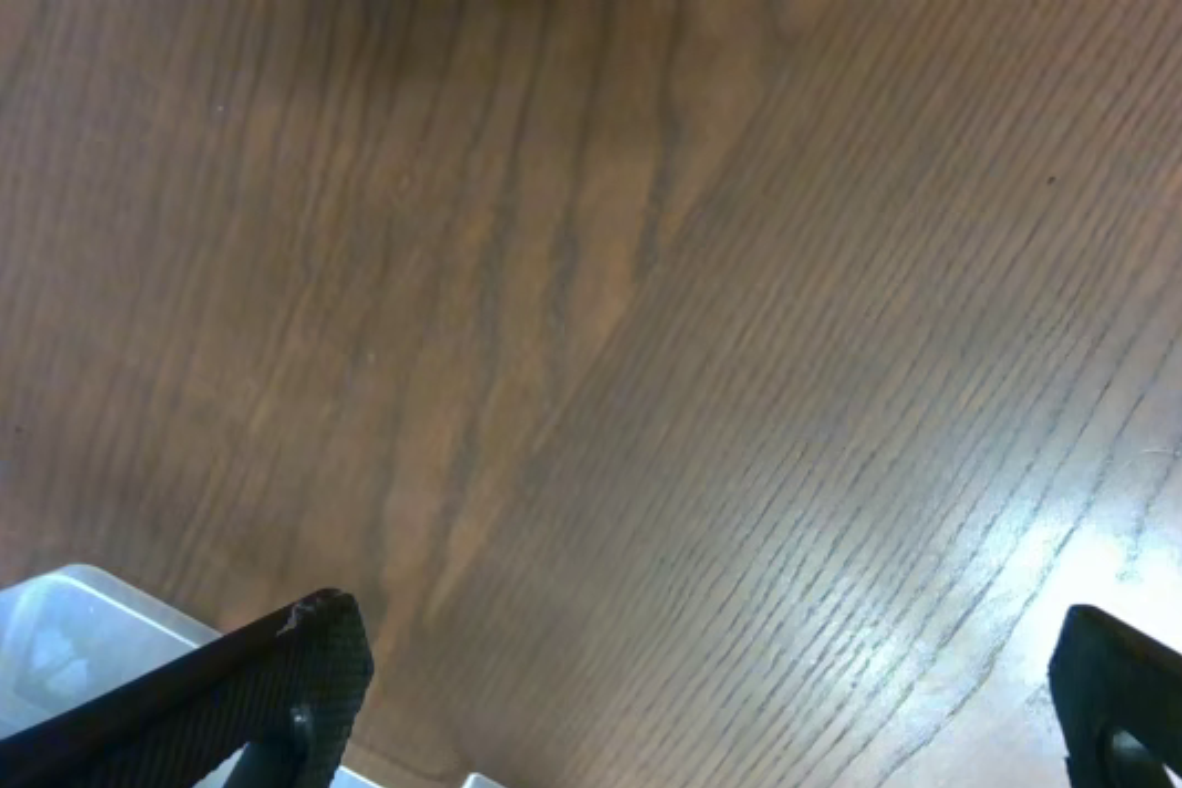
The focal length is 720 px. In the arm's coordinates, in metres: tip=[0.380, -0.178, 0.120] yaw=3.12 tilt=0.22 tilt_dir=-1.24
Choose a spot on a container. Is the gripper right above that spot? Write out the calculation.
Container: at (63, 620)
Spot straight below the gripper: (734, 419)
Error right in the image ≈ -0.246 m
Error up in the image ≈ -0.083 m
Image right, in the arm's axes = (cos(yaw), sin(yaw)) = (cos(3.12), sin(3.12)) = (-1.000, 0.022)
Image up, in the arm's axes = (-sin(yaw), cos(yaw)) = (-0.022, -1.000)
Move = error right * image right + error up * image up = -0.246 * (-1.000, 0.022) + (-0.083) * (-0.022, -1.000) = (0.248, 0.078) m
New position = tip + move = (0.380, -0.178) + (0.248, 0.078) = (0.628, -0.100) m
Distance to move = sqrt(0.248^2 + 0.078^2) = 0.260 m
Lined up (within 0.02 m)? 0.260 >= 0.02, so no
